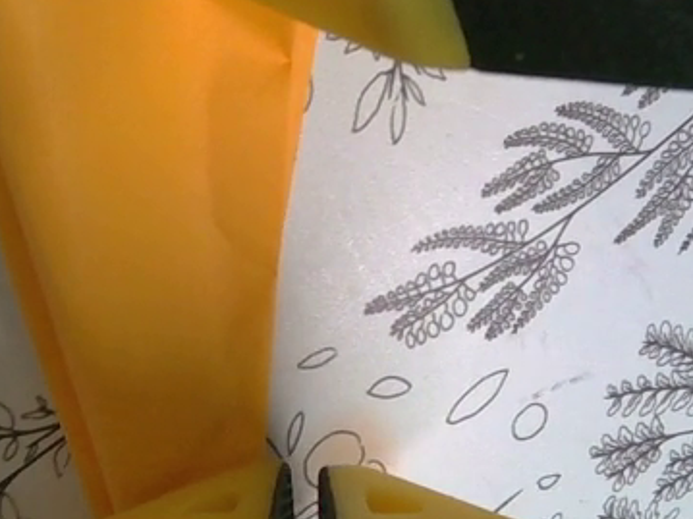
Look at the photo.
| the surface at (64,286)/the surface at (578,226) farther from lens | the surface at (578,226) |
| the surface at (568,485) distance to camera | 123 mm |
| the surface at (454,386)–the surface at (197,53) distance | 58 mm |
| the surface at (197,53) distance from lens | 79 mm |
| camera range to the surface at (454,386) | 108 mm |
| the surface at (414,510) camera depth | 78 mm |
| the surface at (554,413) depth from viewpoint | 118 mm |
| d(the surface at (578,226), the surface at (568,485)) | 42 mm |
